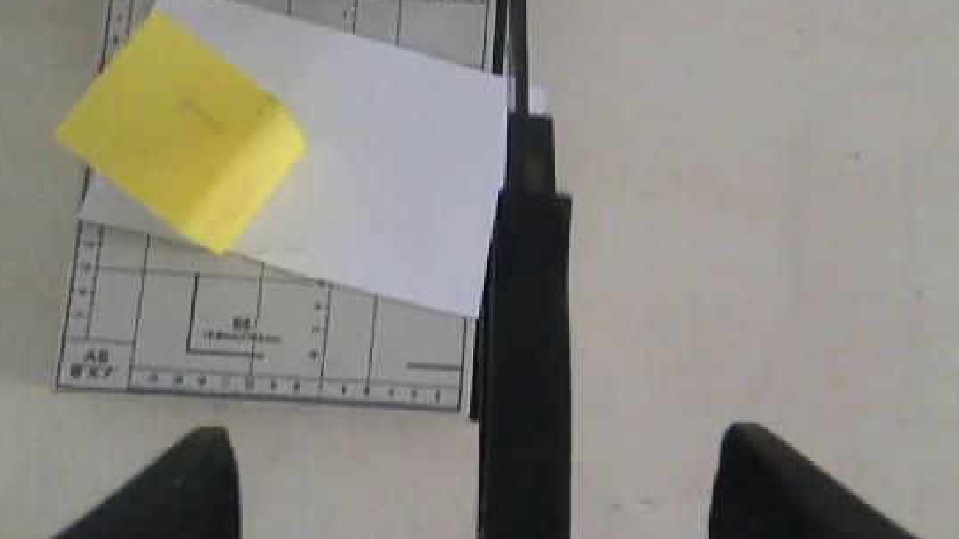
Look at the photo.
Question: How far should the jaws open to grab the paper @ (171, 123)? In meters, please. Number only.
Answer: 0.08

